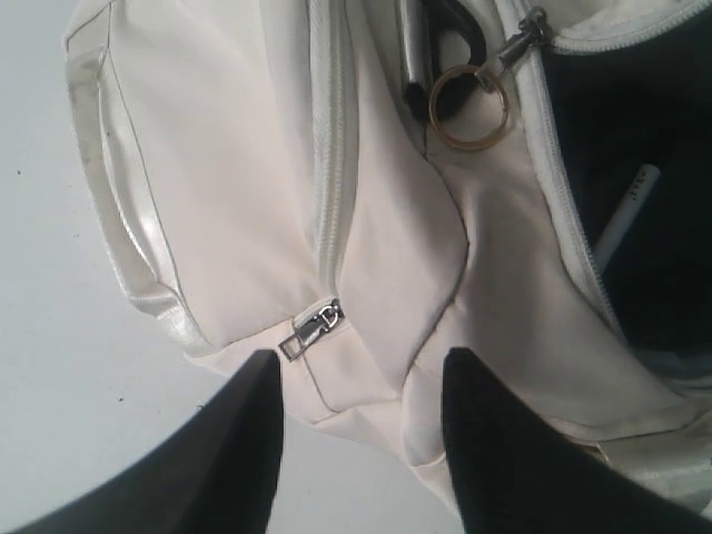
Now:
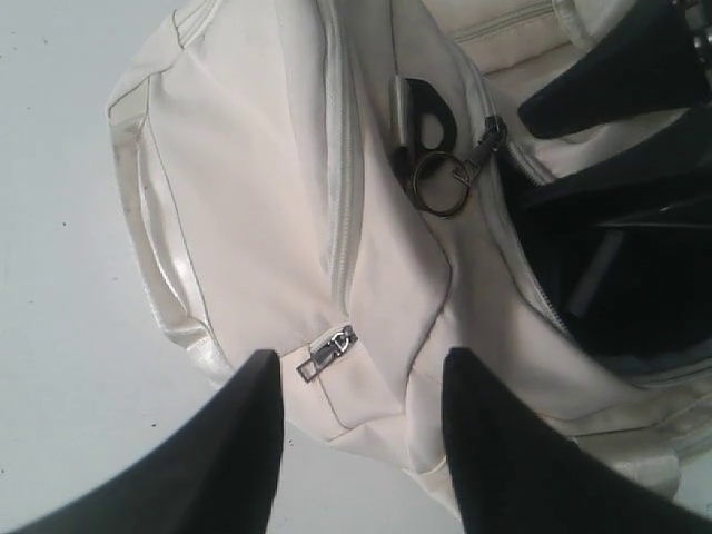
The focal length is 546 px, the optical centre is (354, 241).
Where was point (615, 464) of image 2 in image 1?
[640, 473]
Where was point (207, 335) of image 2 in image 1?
[178, 304]
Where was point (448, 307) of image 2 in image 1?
[461, 296]
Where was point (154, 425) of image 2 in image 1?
[121, 400]
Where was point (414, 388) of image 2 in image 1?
[414, 383]
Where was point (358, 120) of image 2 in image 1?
[355, 59]
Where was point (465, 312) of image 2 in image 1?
[479, 301]
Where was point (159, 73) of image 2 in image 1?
[122, 0]
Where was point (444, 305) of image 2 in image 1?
[455, 294]
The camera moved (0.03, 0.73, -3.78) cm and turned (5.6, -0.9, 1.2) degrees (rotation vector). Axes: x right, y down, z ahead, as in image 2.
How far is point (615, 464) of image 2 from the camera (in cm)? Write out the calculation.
Same point in image 1: (640, 473)
Lens distortion: small
With the camera's turn undone = (640, 473) rotated by (-5.6, 0.9, -1.2) degrees = (671, 535)
Shift in y = 535 - 464 = 71 px
Pixels from centre = 535 - 241 = 294 px
Depth = (focal length · move down - pixels from centre · move ahead) / shift = (546 · 0.73 - 294 · (-3.78)) / 71 = (398.58 - (-1111.32)) / 71 = 1509.9 / 71 = 21.3 cm
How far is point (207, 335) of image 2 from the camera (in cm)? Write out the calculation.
Same point in image 1: (178, 304)
Lens distortion: small
With the camera's turn undone = (178, 304) rotated by (-5.6, 0.9, -1.2) degrees = (187, 362)
Shift in y = 362 - 335 = 27 px
Pixels from centre = 362 - 241 = 121 px
Depth = (focal length · move down - pixels from centre · move ahead) / shift = (546 · 0.73 - 121 · (-3.78)) / 27 = (398.58 - (-457.38)) / 27 = 855.96 / 27 = 31.7 cm
